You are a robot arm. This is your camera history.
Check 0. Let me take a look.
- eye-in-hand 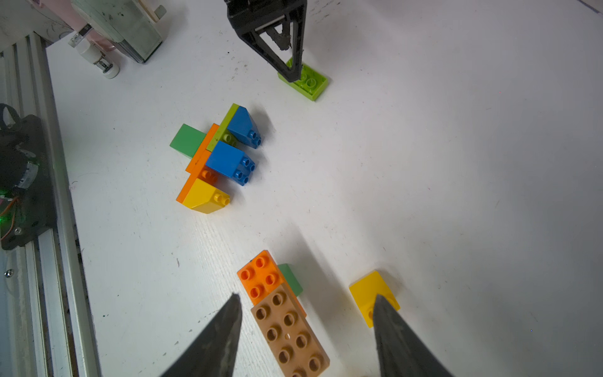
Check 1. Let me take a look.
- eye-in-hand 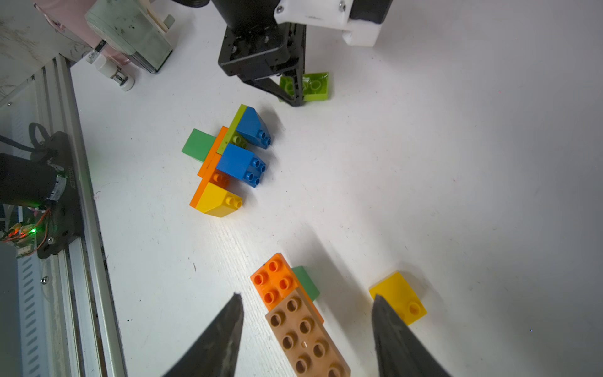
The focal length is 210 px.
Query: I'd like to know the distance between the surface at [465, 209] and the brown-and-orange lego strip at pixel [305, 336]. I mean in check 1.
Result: about 18.0cm
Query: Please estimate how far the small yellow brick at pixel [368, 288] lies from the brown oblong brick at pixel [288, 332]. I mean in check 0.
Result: about 8.1cm
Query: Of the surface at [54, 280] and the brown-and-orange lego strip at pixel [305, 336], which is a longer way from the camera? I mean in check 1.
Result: the surface at [54, 280]
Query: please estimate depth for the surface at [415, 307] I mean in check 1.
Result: about 16.7cm
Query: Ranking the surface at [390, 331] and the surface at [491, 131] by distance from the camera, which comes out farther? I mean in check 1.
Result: the surface at [491, 131]
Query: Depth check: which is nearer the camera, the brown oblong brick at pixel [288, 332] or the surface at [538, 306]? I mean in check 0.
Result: the brown oblong brick at pixel [288, 332]
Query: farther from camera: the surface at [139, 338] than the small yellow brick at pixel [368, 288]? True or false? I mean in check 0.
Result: true
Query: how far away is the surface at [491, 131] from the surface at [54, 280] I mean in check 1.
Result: about 57.3cm
